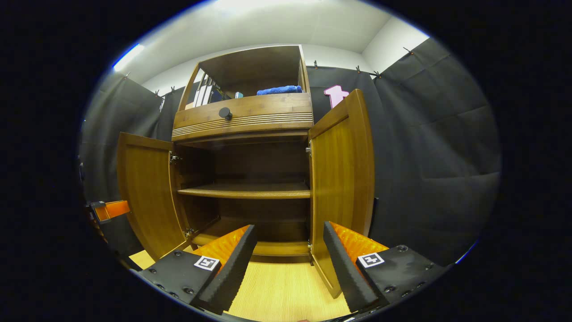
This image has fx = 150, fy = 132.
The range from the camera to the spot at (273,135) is 47 centimetres.
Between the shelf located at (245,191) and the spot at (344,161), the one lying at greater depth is the shelf located at (245,191).
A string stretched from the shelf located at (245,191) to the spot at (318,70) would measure 112 centimetres.
